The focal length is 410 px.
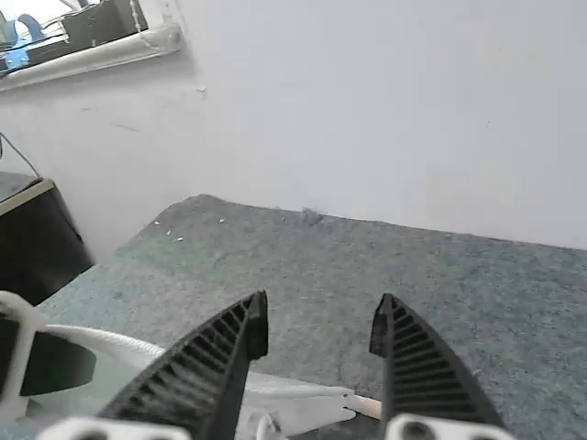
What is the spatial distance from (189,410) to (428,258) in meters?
0.406

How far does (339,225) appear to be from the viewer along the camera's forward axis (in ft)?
1.808

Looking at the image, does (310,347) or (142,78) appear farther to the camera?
(142,78)

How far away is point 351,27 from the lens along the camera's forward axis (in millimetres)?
407

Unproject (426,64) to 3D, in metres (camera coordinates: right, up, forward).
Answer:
(0.118, 0.148, 0.393)

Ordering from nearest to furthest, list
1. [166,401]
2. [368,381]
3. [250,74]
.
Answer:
1. [166,401]
2. [368,381]
3. [250,74]

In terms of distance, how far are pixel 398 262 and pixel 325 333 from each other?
11.9 centimetres

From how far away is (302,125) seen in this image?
509 mm

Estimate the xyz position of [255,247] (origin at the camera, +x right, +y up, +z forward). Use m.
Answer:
(-0.063, -0.037, 0.563)

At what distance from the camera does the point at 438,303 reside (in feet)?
1.310

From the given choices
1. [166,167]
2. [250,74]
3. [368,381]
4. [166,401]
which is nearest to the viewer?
[166,401]

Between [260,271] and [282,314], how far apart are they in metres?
0.086

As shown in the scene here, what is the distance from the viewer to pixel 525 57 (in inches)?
13.78

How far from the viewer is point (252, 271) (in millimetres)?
523

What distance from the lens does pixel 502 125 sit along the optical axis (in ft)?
1.288

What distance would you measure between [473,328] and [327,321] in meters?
0.137

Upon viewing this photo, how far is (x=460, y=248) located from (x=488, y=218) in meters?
0.048

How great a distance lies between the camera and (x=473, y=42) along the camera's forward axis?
14.27 inches

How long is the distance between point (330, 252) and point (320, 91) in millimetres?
192

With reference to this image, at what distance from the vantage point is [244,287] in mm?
504

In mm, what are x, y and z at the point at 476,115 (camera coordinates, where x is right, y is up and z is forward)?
(168, 101, 399)

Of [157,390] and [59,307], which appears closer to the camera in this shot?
[157,390]

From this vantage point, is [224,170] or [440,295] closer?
[440,295]
